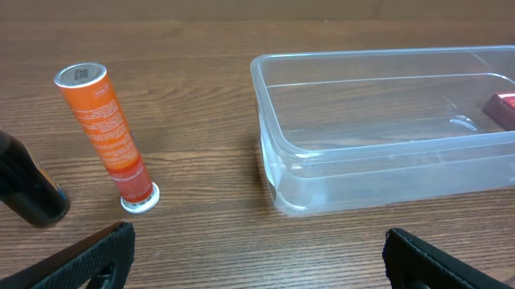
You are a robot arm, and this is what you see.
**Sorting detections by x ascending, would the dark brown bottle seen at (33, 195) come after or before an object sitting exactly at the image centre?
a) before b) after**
a

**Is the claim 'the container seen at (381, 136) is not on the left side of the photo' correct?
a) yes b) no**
a

